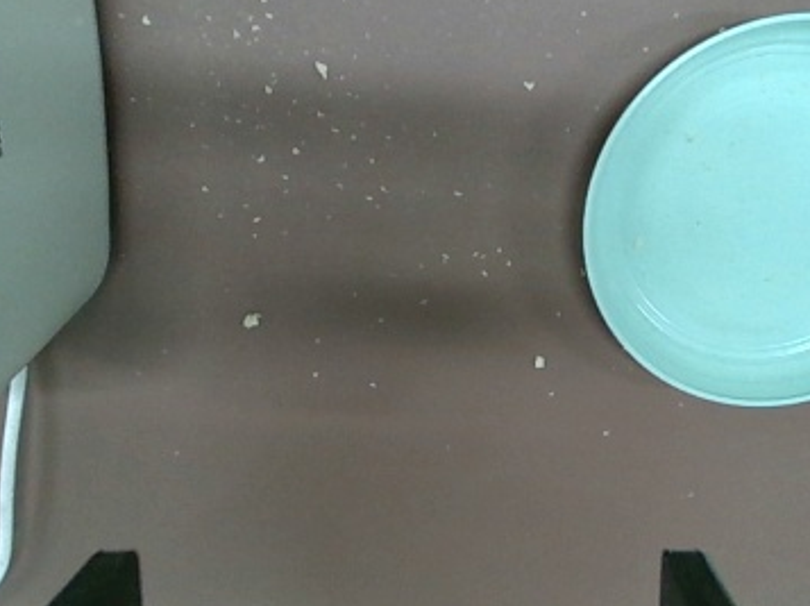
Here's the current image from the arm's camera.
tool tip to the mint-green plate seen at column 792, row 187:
13 in
